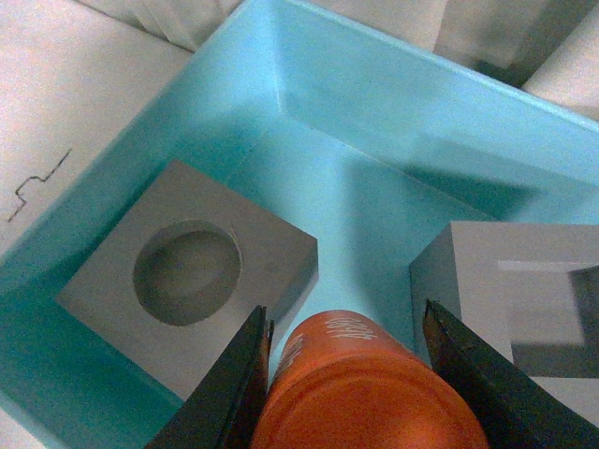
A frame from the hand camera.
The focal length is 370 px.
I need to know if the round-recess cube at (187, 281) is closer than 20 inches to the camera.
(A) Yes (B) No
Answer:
(A) Yes
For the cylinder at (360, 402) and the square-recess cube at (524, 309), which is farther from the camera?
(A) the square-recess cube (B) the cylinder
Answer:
(A) the square-recess cube
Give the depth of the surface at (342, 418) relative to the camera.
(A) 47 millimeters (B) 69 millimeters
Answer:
(B) 69 millimeters
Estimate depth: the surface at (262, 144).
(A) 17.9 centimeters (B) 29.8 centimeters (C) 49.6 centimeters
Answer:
(B) 29.8 centimeters
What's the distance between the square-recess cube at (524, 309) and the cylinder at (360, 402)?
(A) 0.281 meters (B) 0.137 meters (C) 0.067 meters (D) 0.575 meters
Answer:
(B) 0.137 meters
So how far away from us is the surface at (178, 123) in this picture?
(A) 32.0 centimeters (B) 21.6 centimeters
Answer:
(B) 21.6 centimeters
